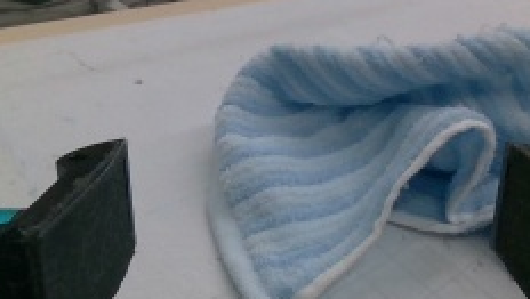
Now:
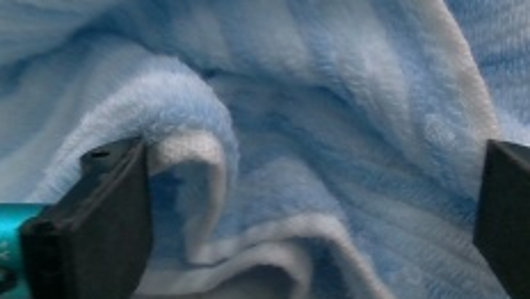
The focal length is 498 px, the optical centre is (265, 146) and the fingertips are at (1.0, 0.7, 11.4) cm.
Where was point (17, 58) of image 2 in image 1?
[354, 104]
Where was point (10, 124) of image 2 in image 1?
[340, 136]
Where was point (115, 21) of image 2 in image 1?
[410, 97]
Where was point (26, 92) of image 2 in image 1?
[350, 122]
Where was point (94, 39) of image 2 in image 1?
[398, 103]
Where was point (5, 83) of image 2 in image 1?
[338, 115]
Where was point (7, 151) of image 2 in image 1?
[339, 148]
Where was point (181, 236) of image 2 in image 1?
[444, 202]
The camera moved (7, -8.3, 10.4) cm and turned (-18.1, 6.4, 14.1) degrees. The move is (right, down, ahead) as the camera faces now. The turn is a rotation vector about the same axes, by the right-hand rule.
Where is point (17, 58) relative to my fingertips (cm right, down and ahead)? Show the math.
Same point in image 1: (354, 104)
Lens distortion: small
Corrected for the turn = (354, 104) rotated by (18.1, -6.4, -14.1) degrees = (269, -77)
Parallax in x = 269 - 17 = 252 px
Pixels from centre = 269 - 265 = 4 px
Depth = (focal length × move right - pixels from centre × move ahead) / parallax = (498 × 7 - 4 × 10.4) / 252 = (3486 - 41.6) / 252 = 3444.4 / 252 = 13.7 cm
Right of the camera = (x - centre x) × depth / focal length = (17 - 265) × 13.7 / 498 = -6.8 cm
Down from the camera = (y - centre y) × depth / focal length = (58 - 146) × 13.7 / 498 = -2.4 cm
From the fingertips = (right, down, depth) - fingertips = (-6.8, -2.4, 13.7) - (1.0, 0.7, 11.4) = (-7.8, -3.1, 2.3) cm
Would closing now pinch that exact spot? no
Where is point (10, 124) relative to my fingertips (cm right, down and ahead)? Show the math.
Same point in image 1: (340, 136)
Lens distortion: small
Corrected for the turn = (340, 136) rotated by (18.1, -6.4, -14.1) degrees = (262, -38)
Parallax in x = 262 - 10 = 252 px
Pixels from centre = 262 - 265 = -3 px
Depth = (focal length × move right - pixels from centre × move ahead) / parallax = (498 × 7 - (-3) × 10.4) / 252 = (3486 - (-31.2)) / 252 = 3517.2 / 252 = 14.0 cm
Right of the camera = (x - centre x) × depth / focal length = (10 - 265) × 14.0 / 498 = -7.2 cm
Down from the camera = (y - centre y) × depth / focal length = (124 - 146) × 14.0 / 498 = -0.6 cm
From the fingertips = (right, down, depth) - fingertips = (-7.2, -0.6, 14.0) - (1.0, 0.7, 11.4) = (-8.2, -1.3, 2.6) cm
Would closing now pinch that exact spot? no
